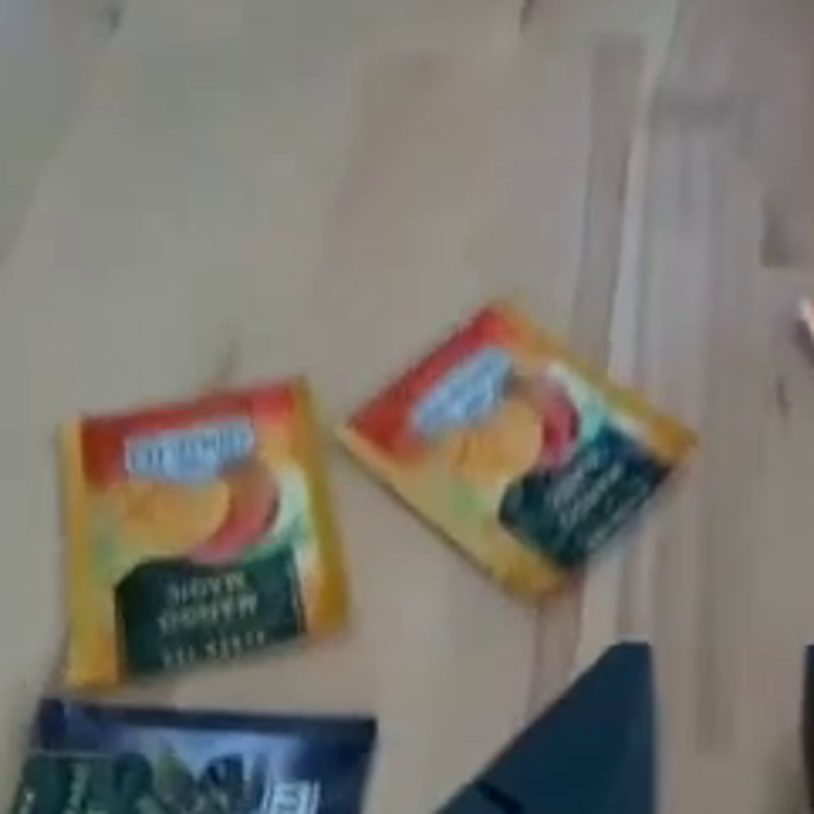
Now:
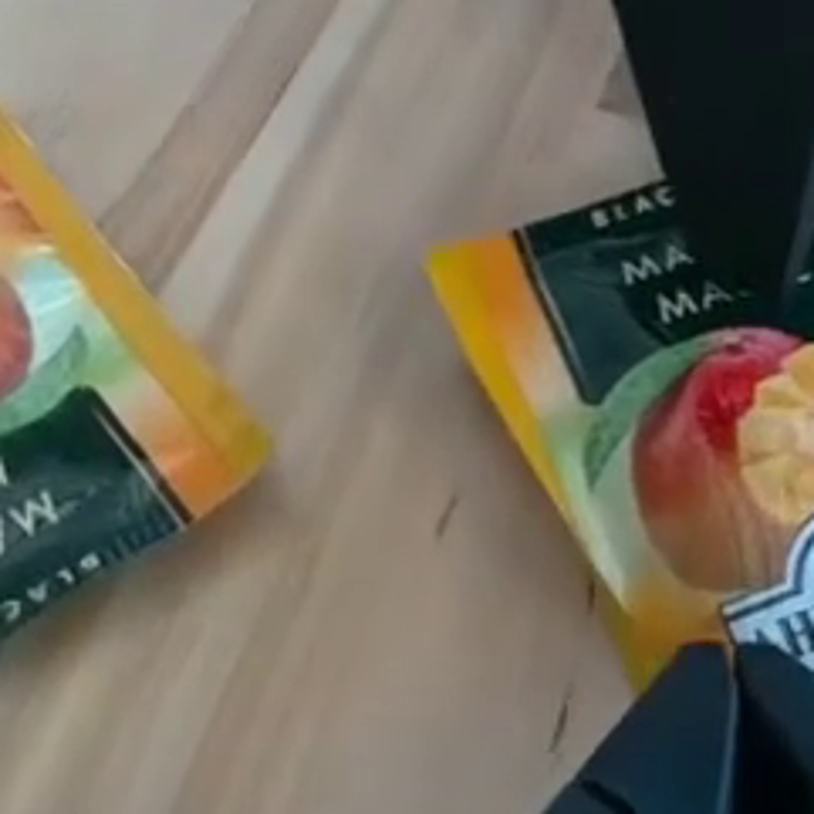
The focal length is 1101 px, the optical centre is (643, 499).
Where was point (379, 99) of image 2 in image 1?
[664, 265]
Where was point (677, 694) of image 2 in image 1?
on the gripper
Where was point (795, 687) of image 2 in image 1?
on the gripper
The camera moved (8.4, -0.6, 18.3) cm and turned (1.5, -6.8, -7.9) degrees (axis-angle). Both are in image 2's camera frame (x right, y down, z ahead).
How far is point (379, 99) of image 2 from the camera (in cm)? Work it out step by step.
In image 1: (664, 265)
Lens distortion: small
With the camera's turn undone = (664, 265) rotated by (-1.5, 6.8, 7.9) degrees = (825, 307)
Shift in x = 825 − 379 = 446 px
Pixels from centre = 825 − 643 = 182 px
Depth = (focal length × move right − pixels from centre × move ahead) / shift = (1101 × 8.4 − 182 × 18.3) / 446 = (9248.4 − 3330.6) / 446 = 5917.8 / 446 = 13.3 cm
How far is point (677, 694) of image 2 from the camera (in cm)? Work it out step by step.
In image 1: it moves with the camera, so can't triangulate
Depth by eye ≈ 9.1 cm
